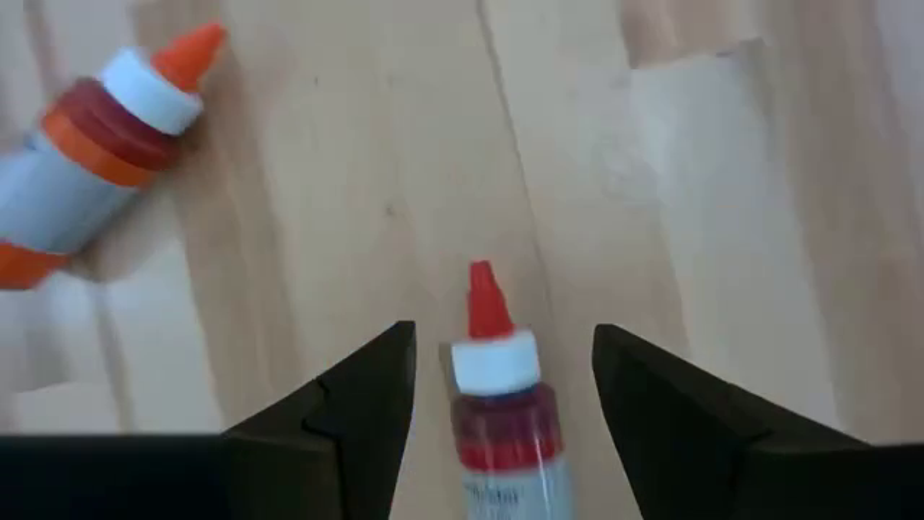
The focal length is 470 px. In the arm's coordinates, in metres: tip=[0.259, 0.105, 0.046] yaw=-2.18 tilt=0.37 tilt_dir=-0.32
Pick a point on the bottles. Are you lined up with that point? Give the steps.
Bottles: at (497, 397)
Going straight down, the gripper lands at: (509, 318)
Offset right in the image ≈ -0.003 m
Offset up in the image ≈ -0.023 m
Image right, in the arm's axes = (cos(yaw), sin(yaw)) = (cos(-2.18), sin(-2.18)) = (-0.572, -0.820)
Image up, in the arm's axes = (-sin(yaw), cos(yaw)) = (0.820, -0.572)
Move = offset right × image right + offset up × image up = -0.003 × (-0.572, -0.820) + (-0.023) × (0.820, -0.572) = (-0.017, 0.016) m
Target = tip + move = (0.259, 0.105) + (-0.017, 0.016) = (0.242, 0.121) m
Distance to move = √((-0.017)² + 0.016²) = 0.023 m
Lined up (within 0.02 m)? 0.023 ≥ 0.02, so no
